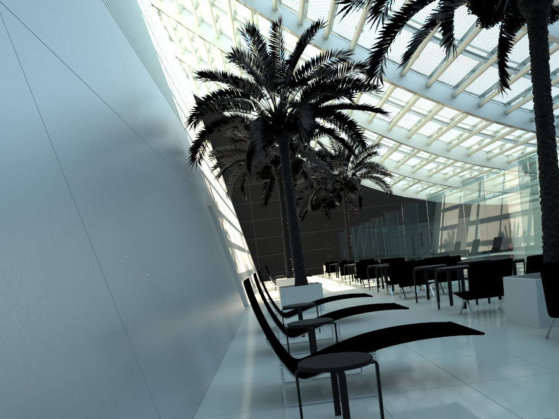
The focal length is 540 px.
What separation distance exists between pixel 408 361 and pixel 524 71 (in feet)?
42.5

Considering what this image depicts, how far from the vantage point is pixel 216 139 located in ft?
126

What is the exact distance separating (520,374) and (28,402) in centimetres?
416

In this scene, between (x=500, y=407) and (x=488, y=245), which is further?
(x=488, y=245)

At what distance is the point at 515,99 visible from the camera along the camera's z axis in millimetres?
19164

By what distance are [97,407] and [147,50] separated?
13.0 m

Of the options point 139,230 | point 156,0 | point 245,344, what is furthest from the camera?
point 156,0

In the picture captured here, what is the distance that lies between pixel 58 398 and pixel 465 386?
136 inches

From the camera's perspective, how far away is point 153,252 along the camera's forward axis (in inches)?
223

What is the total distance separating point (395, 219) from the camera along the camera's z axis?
21215 mm

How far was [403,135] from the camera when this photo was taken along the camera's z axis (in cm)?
2564

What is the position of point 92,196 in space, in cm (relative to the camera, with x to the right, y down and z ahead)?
(-142, -9, 424)

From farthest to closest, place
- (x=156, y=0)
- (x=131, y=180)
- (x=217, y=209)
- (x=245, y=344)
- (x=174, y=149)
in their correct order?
(x=156, y=0) > (x=217, y=209) > (x=174, y=149) > (x=245, y=344) > (x=131, y=180)

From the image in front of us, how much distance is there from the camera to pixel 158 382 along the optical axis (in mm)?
3938

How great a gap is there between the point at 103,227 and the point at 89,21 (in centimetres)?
404

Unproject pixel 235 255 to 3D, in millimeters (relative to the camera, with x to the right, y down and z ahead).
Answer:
(-1593, 1643, 19648)

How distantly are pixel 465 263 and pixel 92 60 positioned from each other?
8.38m

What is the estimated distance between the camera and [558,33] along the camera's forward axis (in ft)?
44.3

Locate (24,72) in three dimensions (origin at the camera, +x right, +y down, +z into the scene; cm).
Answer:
(-168, -88, 385)

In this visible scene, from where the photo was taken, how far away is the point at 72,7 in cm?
653

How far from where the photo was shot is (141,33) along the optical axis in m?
14.8

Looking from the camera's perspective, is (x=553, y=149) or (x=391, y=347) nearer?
(x=391, y=347)
